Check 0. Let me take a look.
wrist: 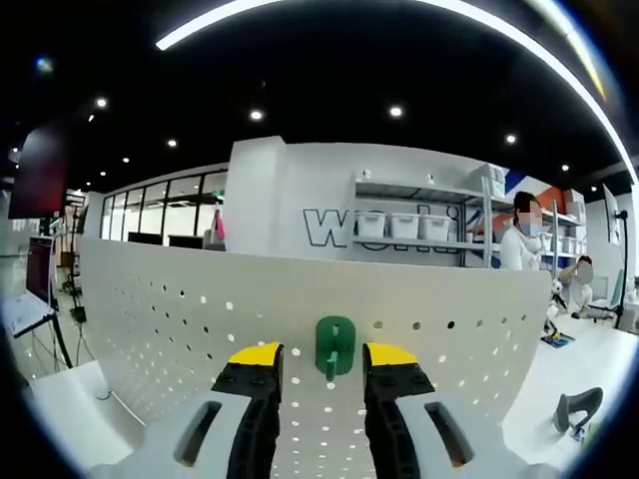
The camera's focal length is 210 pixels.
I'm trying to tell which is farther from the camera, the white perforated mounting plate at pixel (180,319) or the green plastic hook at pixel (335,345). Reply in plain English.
That would be the white perforated mounting plate.
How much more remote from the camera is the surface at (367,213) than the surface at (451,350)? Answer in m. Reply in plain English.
Depth difference is 1.85 m.
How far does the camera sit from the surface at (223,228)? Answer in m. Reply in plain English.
Depth: 2.40 m.
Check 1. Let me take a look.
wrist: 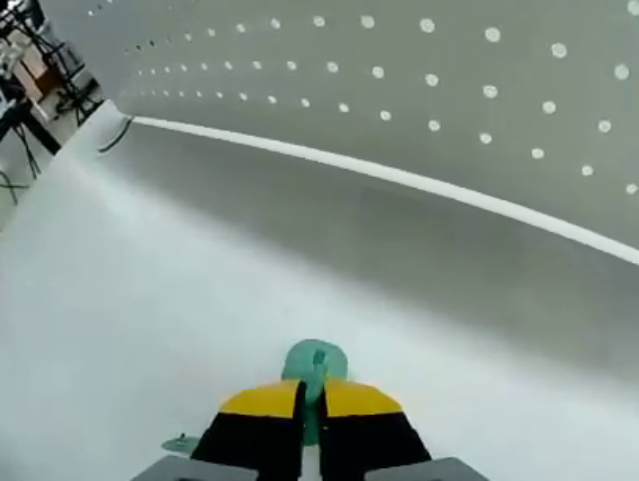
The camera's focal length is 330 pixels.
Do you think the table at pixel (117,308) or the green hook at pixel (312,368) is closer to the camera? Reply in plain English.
the green hook
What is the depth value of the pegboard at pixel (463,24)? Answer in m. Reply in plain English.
That's 0.09 m.
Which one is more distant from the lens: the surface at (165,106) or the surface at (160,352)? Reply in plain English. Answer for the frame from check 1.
That's the surface at (165,106).
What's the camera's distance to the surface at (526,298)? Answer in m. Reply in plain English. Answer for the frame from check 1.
Maybe 0.14 m.
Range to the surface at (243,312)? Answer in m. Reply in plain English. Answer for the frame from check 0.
The surface at (243,312) sits about 0.14 m away.
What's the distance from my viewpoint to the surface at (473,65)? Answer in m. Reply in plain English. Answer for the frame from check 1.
Close to 0.11 m.
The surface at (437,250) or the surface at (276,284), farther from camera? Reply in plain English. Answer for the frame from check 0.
The surface at (437,250) is more distant.
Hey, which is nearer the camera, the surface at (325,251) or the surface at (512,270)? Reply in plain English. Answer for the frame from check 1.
Going with the surface at (512,270).
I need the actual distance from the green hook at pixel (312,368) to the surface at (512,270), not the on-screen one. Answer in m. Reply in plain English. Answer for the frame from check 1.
Close to 0.11 m.
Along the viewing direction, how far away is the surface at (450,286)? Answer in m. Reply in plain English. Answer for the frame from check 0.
Looks like 0.12 m.
